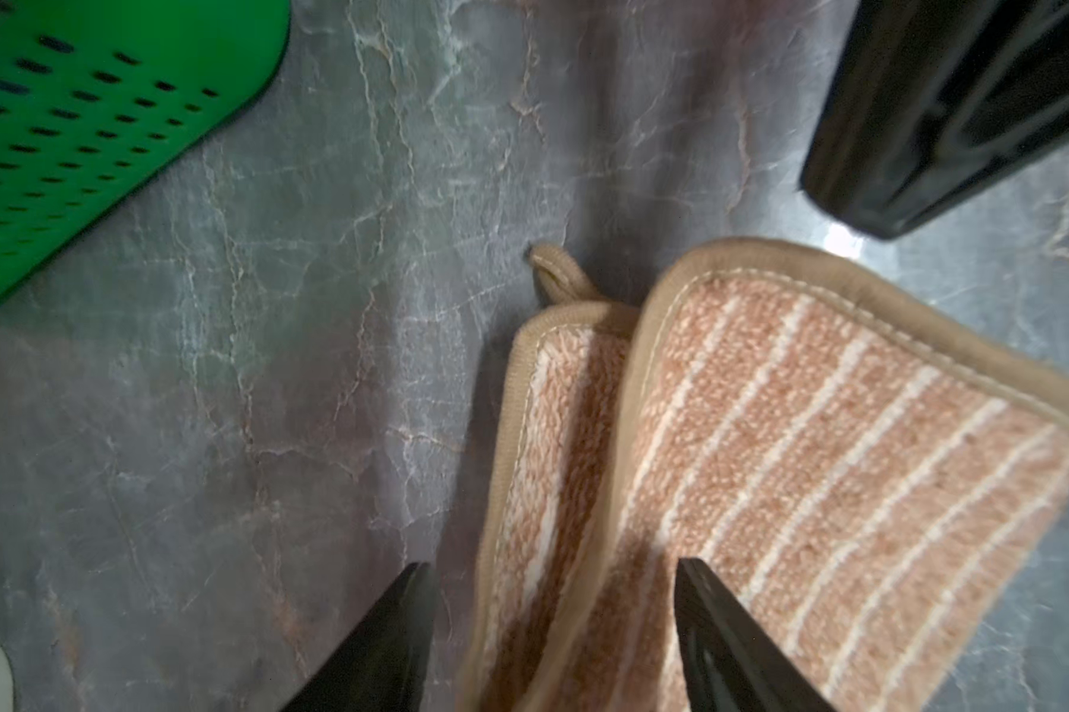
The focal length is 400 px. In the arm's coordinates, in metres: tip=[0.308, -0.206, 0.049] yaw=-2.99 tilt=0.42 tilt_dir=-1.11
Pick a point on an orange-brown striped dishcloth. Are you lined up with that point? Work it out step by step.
Orange-brown striped dishcloth: at (782, 426)
Where the gripper would land: (563, 543)
Offset right in the picture ≈ 0.055 m
Offset up in the picture ≈ 0.032 m
Picture right, in the arm's axes = (cos(yaw), sin(yaw)) = (cos(-2.99), sin(-2.99)) = (-0.989, -0.151)
Picture up, in the arm's axes = (-sin(yaw), cos(yaw)) = (0.151, -0.989)
Move = offset right · picture right + offset up · picture up = 0.055 · (-0.989, -0.151) + 0.032 · (0.151, -0.989) = (-0.050, -0.040) m
New position = tip + move = (0.308, -0.206) + (-0.050, -0.040) = (0.258, -0.246) m
Length of the move = √((-0.050)² + (-0.040)²) = 0.064 m
Lined up (within 0.02 m)? 0.064 ≥ 0.02, so no
